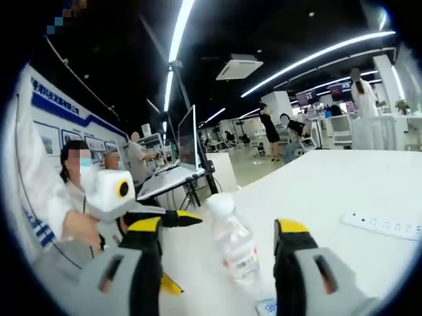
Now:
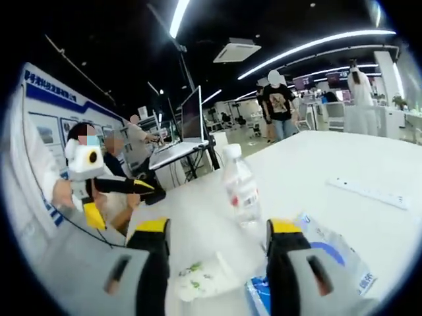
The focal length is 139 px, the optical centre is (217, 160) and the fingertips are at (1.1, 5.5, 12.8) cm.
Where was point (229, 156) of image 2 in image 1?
[217, 212]
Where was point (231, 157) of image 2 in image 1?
[220, 214]
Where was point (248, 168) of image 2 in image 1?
[241, 224]
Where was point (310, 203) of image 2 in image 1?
[323, 241]
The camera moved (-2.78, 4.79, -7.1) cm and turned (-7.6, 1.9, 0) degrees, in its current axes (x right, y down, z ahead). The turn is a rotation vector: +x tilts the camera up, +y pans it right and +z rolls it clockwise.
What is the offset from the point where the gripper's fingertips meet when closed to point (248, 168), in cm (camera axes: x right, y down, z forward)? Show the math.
In image 1: (241, 224)
Lens distortion: too large to triangulate
Depth by eye ≈ 23.9 cm
Right of the camera ≈ 5.5 cm
Down from the camera ≈ 1.5 cm
Offset = (right, down, depth) - fingertips = (5.5, 1.5, 23.9) - (1.1, 5.5, 12.8) = (4.4, -4.0, 11.1) cm
Would closing now pinch that exact spot? no
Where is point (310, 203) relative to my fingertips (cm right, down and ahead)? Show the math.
In image 1: (323, 241)
Lens distortion: too large to triangulate
Depth by eye ≈ 26.1 cm
Right of the camera ≈ 22.1 cm
Down from the camera ≈ 10.2 cm
Offset = (right, down, depth) - fingertips = (22.1, 10.2, 26.1) - (1.1, 5.5, 12.8) = (21.0, 4.7, 13.3) cm
Would closing now pinch that exact spot? no
